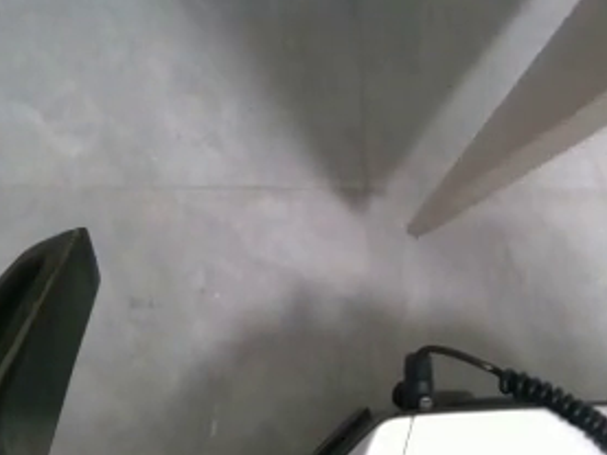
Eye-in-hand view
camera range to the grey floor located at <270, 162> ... 85.5 cm
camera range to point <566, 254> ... 88.3 cm
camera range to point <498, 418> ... 56.5 cm
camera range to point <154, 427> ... 77.5 cm
